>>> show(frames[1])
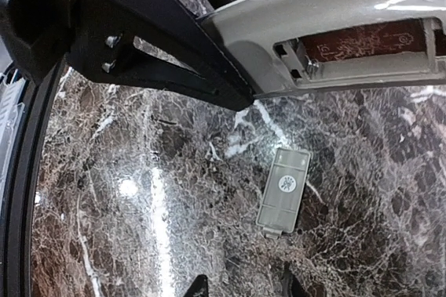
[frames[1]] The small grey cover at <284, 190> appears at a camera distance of 16.8 cm.
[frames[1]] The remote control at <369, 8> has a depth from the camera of 6.3 cm.
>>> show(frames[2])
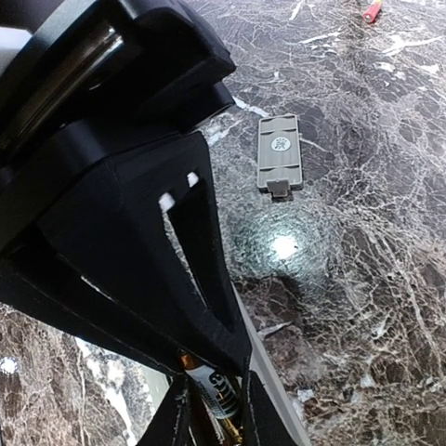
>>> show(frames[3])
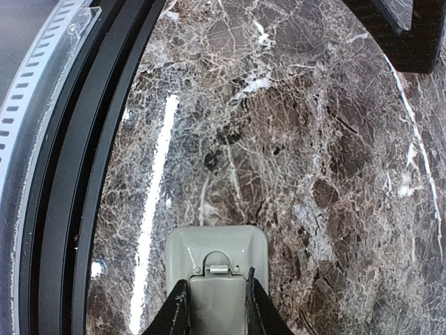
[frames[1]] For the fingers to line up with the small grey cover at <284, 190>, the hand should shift 2.5 cm right.
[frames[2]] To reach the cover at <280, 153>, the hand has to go right.
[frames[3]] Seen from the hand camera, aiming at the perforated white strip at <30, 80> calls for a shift up.
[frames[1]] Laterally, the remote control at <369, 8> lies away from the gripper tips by 3.5 cm right.
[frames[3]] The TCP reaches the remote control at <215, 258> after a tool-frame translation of 0.1 cm left, 1.0 cm up and 1.0 cm forward.
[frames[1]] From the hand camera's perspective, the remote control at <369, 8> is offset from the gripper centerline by 9.6 cm up.
